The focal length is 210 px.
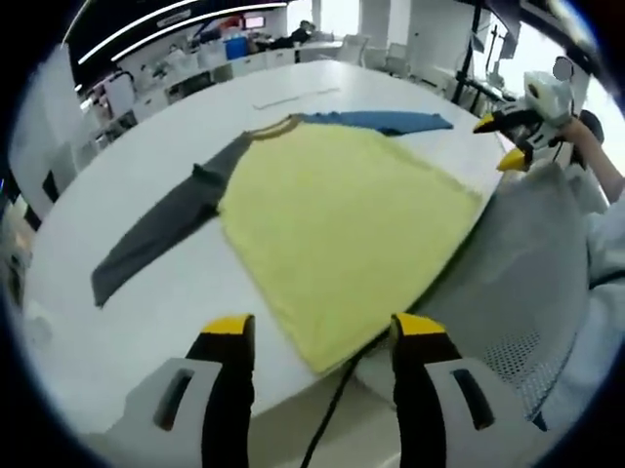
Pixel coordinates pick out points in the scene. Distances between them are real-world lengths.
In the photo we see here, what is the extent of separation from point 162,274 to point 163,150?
0.394 m

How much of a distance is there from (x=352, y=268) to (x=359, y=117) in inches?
15.27

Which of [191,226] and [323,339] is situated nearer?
[323,339]

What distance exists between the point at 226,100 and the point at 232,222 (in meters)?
0.592

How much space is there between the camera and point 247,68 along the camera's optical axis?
1.688 m

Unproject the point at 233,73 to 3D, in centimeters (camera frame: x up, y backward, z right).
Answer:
(171.6, -165.1, -95.9)

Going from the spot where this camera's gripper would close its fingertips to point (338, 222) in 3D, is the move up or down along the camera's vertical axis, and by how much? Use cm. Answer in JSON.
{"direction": "up", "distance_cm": 5.9}

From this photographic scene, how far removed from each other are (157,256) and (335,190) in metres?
0.286

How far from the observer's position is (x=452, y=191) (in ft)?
0.998

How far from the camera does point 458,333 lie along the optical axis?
17.9 centimetres

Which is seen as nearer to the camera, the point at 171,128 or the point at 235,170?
the point at 235,170

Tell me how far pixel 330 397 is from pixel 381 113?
0.582 m

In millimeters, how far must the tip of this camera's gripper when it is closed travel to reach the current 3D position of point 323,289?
90

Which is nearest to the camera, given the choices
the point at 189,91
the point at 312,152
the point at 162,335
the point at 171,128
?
the point at 162,335

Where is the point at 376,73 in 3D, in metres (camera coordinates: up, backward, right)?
(0.795, -0.809, 0.284)

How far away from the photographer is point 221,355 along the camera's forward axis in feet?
0.217

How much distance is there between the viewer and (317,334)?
0.608ft

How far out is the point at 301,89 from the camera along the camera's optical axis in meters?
0.598

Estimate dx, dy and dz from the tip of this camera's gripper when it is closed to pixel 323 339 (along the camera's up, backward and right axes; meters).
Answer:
(-0.058, -0.058, 0.005)

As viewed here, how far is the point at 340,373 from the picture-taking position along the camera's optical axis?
0.164 meters

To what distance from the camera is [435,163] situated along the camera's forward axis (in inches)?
13.82

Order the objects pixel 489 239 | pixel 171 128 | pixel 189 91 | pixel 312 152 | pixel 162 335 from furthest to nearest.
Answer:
pixel 189 91
pixel 171 128
pixel 312 152
pixel 489 239
pixel 162 335

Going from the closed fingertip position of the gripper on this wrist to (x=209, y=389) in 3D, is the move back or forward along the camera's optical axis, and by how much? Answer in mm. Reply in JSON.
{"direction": "back", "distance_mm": 80}

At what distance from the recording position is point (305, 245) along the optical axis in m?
0.245

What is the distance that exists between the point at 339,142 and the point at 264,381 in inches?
15.49

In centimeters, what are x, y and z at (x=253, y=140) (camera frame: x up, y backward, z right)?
(18.2, -38.4, -13.9)

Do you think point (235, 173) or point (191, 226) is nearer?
point (191, 226)
